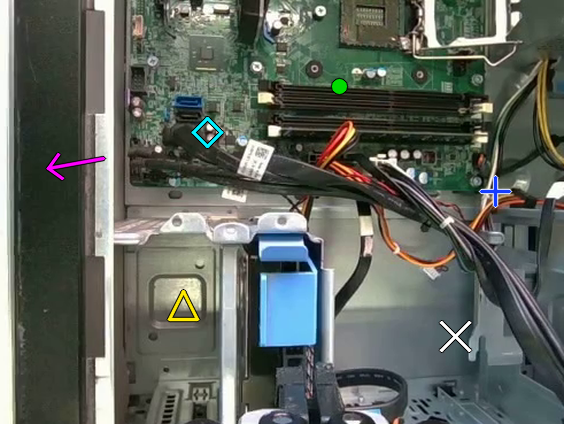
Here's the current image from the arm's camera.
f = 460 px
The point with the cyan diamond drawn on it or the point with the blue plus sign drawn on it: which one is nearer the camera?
The point with the cyan diamond drawn on it.
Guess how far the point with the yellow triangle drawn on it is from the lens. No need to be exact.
309 millimetres.
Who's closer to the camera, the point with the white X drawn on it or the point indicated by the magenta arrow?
The point indicated by the magenta arrow.
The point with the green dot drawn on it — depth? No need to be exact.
306 millimetres.
